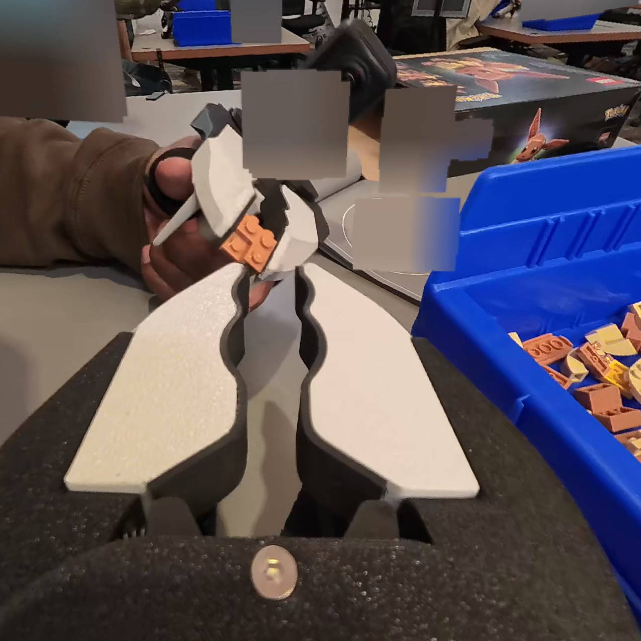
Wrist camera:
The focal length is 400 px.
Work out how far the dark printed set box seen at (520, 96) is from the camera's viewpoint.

44.8 centimetres.

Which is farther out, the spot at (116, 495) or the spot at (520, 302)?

The spot at (520, 302).

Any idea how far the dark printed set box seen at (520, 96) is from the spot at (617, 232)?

31.9 centimetres.

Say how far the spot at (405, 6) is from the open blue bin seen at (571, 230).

255.4 centimetres.

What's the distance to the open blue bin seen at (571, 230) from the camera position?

19.9 centimetres.

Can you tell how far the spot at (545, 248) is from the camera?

20.0 centimetres.

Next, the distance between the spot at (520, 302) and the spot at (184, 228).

18.6 centimetres.

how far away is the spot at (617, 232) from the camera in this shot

21.1 centimetres.

